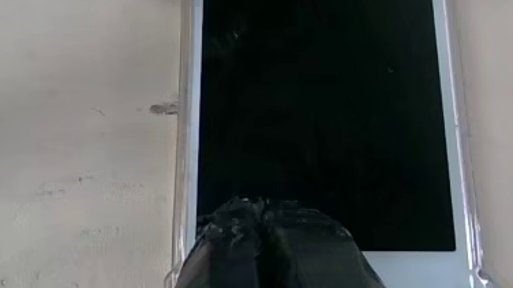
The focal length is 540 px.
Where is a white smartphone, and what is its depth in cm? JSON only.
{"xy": [321, 79], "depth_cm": 12.2}
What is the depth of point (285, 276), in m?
0.069
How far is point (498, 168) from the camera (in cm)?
11.8
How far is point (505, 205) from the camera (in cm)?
11.6
